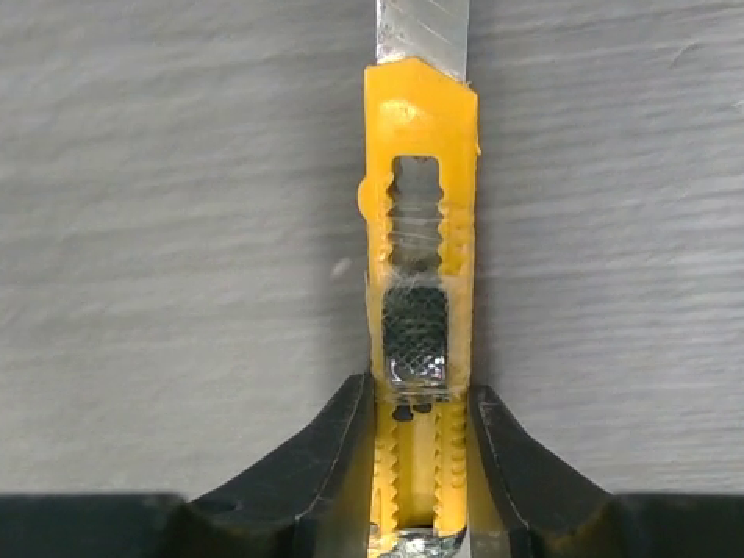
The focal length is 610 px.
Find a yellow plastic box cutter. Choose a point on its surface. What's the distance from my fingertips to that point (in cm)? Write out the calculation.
Where the fingertips would meet: pixel (420, 398), depth ≈ 14.9 cm
Yellow plastic box cutter: pixel (421, 107), depth ≈ 11.6 cm
Forward = object depth - fingertip depth = 11.6 - 14.9 = -3.3 cm
Right of the fingertips ≈ 0.1 cm
Down from the fingertips ≈ -5.9 cm
Straight-line distance = sqrt(forward^2 + right^2 + down^2) = sqrt((-3.3)^2 + 0.1^2 + (-5.9)^2) = 6.8 cm
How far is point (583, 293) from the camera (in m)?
0.14
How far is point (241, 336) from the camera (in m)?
0.15
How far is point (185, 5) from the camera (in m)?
0.13
